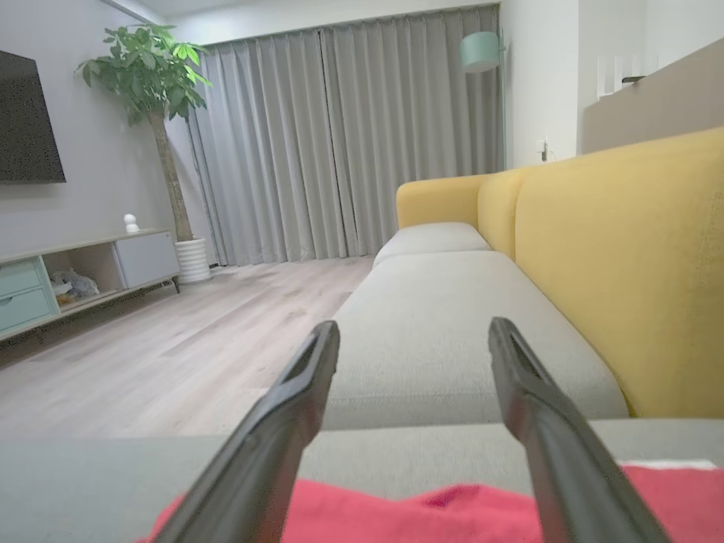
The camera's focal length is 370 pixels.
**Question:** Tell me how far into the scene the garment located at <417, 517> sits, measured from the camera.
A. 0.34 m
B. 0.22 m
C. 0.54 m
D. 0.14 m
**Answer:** B

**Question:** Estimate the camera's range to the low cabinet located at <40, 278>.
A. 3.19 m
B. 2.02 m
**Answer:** B

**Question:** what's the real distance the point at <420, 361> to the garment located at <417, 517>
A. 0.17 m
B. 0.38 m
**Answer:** B

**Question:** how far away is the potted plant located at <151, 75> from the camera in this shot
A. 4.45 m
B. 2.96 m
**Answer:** B

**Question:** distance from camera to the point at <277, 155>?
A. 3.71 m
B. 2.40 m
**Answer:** A

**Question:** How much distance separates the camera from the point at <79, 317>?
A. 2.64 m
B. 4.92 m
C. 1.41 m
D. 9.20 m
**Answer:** A

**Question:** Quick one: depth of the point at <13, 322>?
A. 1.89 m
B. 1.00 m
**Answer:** A

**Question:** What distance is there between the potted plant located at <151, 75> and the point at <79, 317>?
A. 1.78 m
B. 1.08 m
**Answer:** A

